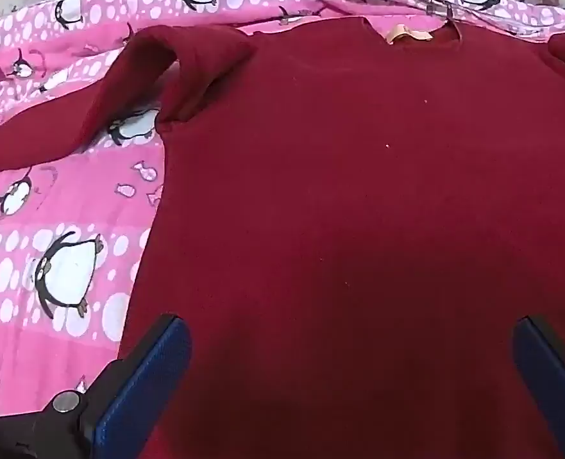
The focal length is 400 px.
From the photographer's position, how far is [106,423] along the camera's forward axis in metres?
0.071

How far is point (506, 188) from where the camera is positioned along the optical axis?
18.7cm

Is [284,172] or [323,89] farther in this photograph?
[323,89]

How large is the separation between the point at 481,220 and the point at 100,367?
0.199 metres

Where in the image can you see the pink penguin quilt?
[0,236]

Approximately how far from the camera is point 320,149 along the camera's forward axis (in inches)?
8.88

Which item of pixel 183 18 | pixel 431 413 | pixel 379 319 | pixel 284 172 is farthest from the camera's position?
pixel 183 18

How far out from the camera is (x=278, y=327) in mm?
160

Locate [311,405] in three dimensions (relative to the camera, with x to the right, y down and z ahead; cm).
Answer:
(0.9, 6.6, 13.8)

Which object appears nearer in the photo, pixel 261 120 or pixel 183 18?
pixel 261 120

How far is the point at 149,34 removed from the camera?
0.219 m

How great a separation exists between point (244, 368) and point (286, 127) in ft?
0.496

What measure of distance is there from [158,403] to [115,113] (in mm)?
251

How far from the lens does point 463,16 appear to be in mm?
365

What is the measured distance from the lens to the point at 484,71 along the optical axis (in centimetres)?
27.6

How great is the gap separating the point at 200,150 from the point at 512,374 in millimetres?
207

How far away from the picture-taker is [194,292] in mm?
175

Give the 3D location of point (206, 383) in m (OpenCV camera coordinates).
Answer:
(-0.032, 0.061, 0.148)
